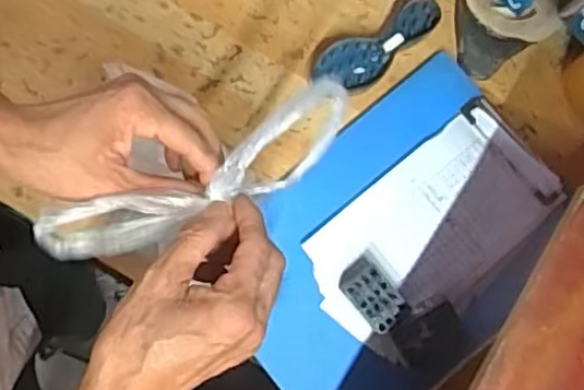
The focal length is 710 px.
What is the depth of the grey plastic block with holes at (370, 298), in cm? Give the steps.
Edges: (349, 264), (397, 324)
Actual span: about 6.6 cm
Span in pixels = sqrt((397 - 349)^2 + (324 - 264)^2) = 77 px
Distance from the camera = focal length * actual span / span in pixels = 710 * 6.6 / 77 = 60.9 cm
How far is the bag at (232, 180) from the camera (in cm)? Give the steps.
Edges: (48, 254), (347, 110)
Actual span: about 20.5 cm
Span in pixels = sqrt((347 - 48)^2 + (254 - 110)^2) = 332 px
Distance from the camera = focal length * actual span / span in pixels = 710 * 20.5 / 332 = 43.8 cm
